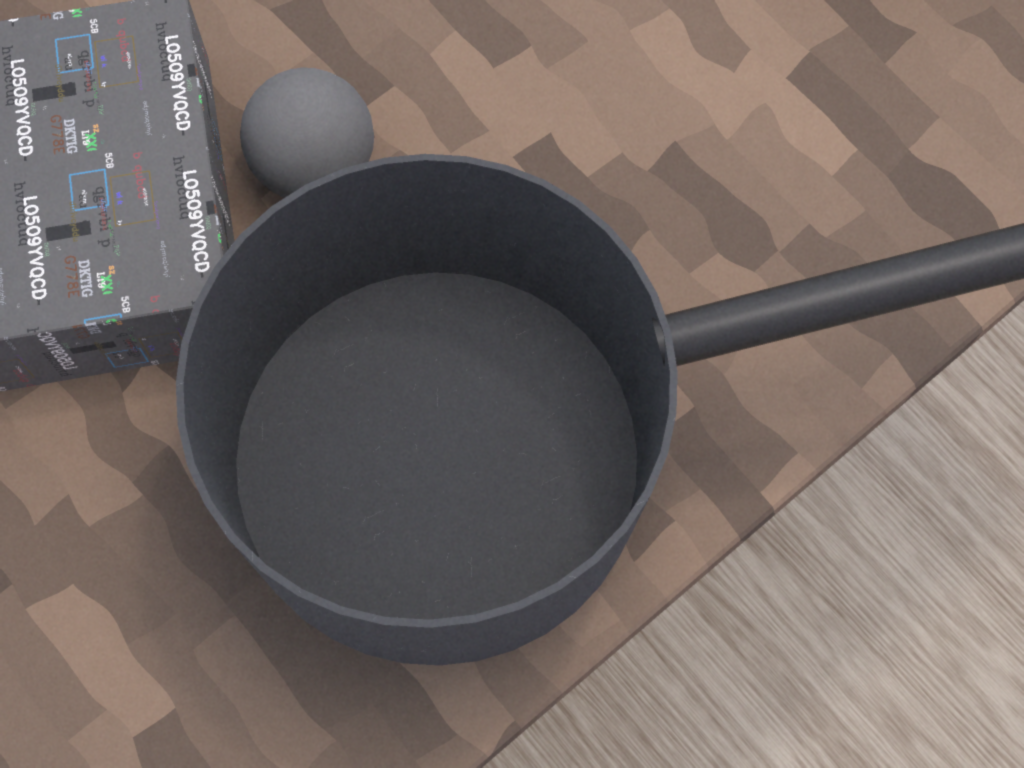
> So how far is pixel (345, 153) from the pot near (466, 394)?
12.7 centimeters
> Depth reading at the ball near (304, 129)?
68.6 centimeters
> What distance separates the ball near (304, 129) from pixel (99, 64)?
10.4 centimeters
> The pot near (466, 394) vs pixel (952, 446), which is nearer the lens?
The pot near (466, 394)
> Calculate the distance from pixel (434, 479) to pixel (396, 449).
2.3 centimeters
> From where this photo was taken, how far away is pixel (99, 64)?
69.7 centimeters
